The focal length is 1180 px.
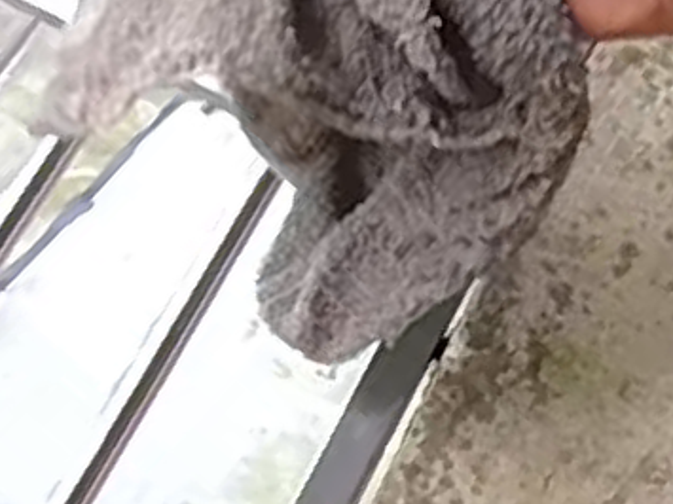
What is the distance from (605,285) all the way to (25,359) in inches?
89.78

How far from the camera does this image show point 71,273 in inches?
104.51

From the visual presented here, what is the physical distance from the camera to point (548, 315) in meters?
0.504

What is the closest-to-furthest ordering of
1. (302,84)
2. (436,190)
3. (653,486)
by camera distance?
(302,84), (436,190), (653,486)

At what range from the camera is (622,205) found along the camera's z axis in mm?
515

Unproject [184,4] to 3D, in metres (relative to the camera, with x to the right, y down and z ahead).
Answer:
(-0.046, -0.075, 0.358)

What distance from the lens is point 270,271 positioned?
1.451 feet

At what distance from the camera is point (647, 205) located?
0.514 m

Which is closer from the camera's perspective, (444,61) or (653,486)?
(444,61)

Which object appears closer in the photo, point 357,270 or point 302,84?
point 302,84

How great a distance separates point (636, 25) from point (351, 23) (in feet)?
0.304

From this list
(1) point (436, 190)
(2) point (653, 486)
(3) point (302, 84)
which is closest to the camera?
(3) point (302, 84)

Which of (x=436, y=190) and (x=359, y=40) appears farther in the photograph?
(x=436, y=190)

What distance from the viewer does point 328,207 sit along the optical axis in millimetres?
425

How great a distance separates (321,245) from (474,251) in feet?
0.191

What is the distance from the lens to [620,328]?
0.499 meters

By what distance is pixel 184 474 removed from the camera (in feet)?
7.854

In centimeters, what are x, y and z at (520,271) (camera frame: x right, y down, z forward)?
(8.1, 0.9, 51.4)

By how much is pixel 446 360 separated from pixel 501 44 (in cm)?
19.2

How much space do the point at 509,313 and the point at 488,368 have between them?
0.086 feet

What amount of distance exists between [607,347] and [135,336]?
2.304 meters

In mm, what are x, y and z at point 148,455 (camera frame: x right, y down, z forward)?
(-369, 401, 2396)

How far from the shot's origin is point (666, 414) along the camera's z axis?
488mm
